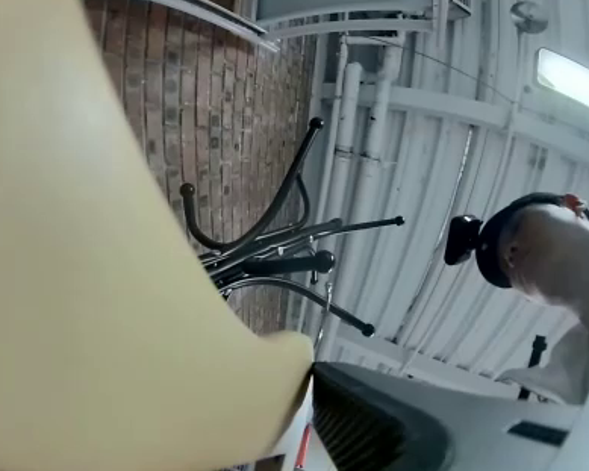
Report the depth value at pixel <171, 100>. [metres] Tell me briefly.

Close to 0.585 m.

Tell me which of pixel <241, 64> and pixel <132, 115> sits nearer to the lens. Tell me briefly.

Pixel <132, 115>.

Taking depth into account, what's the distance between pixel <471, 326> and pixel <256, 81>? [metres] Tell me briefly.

About 2.138 m.

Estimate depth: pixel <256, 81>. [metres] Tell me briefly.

Roughly 0.864 m.

